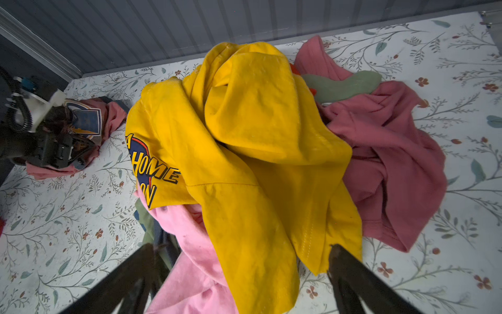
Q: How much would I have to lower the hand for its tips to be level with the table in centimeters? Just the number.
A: 17.5
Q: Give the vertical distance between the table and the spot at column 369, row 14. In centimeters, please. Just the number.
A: 0.0
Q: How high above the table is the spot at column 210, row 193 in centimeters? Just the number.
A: 12.3
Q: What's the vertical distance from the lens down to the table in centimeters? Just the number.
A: 27.7
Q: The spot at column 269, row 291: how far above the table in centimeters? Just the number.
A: 5.9
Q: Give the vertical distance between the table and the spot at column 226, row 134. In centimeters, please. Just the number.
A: 13.6
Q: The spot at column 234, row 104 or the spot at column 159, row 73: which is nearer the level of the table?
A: spot at column 159, row 73
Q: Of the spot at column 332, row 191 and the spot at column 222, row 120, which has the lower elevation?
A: spot at column 332, row 191
